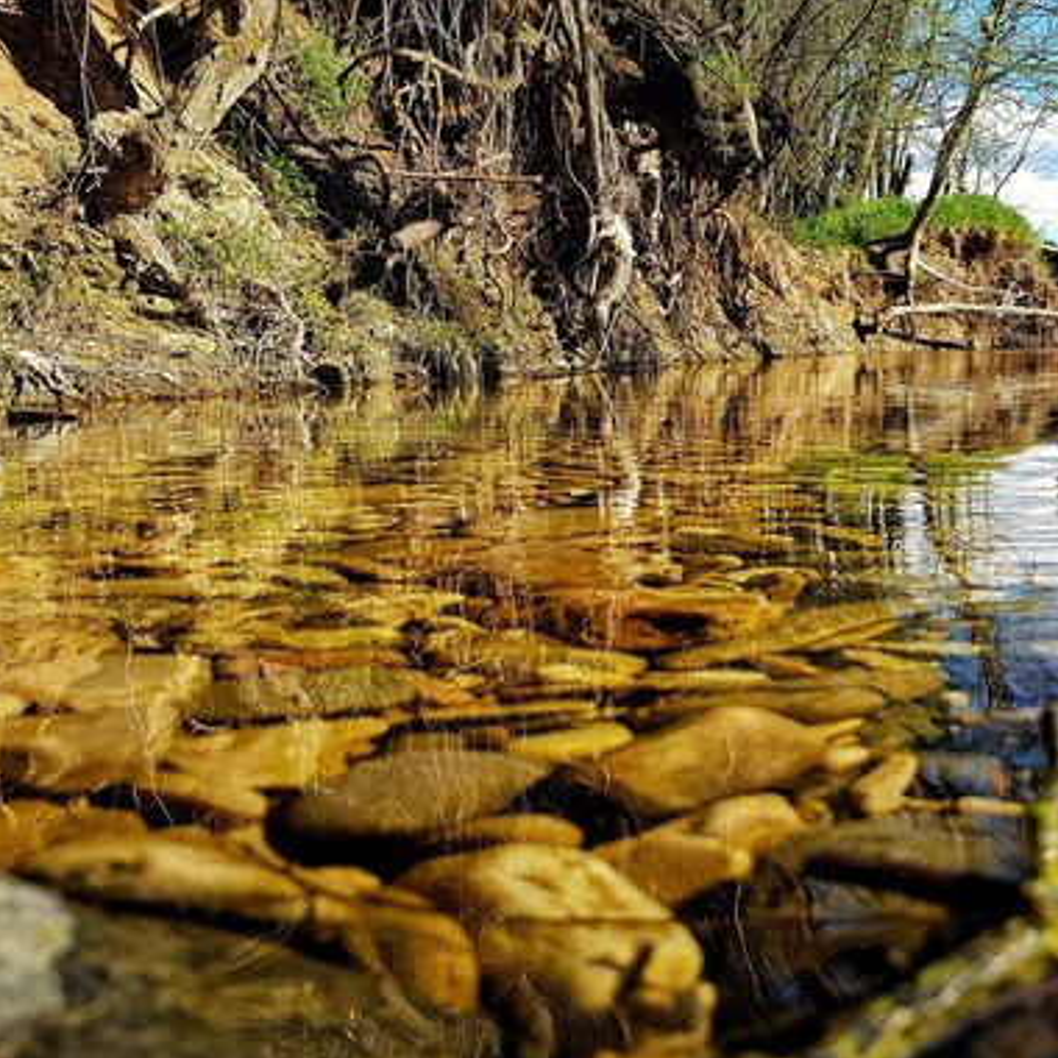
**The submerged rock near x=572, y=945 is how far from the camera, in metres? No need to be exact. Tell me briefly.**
Somewhere near 0.50 m.

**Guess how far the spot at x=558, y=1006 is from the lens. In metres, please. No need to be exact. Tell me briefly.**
Somewhere near 0.46 m.

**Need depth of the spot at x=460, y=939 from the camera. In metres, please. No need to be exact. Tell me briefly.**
Depth: 0.50 m.

